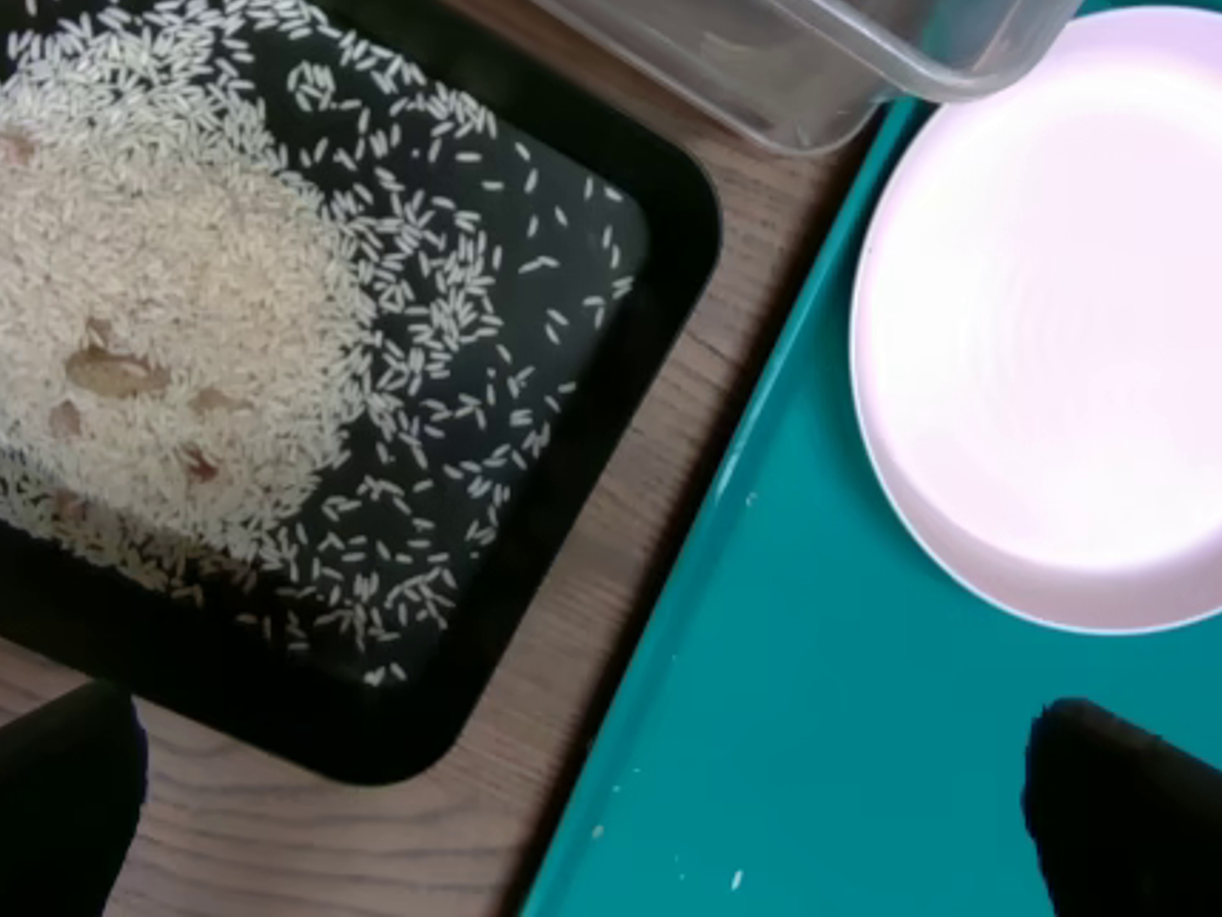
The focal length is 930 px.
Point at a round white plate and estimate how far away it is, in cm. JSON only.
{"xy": [1140, 286], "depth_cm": 29.1}
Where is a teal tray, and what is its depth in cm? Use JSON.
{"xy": [799, 787], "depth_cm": 30.1}
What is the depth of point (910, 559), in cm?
29.7
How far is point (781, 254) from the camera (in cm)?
28.2
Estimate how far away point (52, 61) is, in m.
0.244
